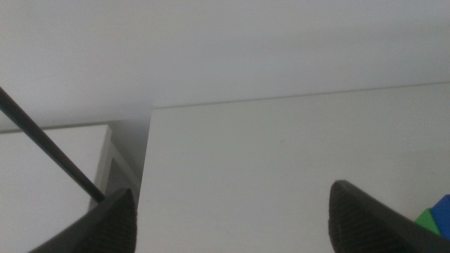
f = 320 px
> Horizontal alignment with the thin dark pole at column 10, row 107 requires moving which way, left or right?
left
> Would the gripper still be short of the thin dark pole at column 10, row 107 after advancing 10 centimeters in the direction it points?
yes
